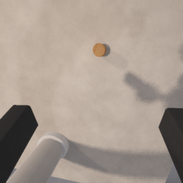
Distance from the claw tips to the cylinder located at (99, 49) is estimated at 206 millimeters.
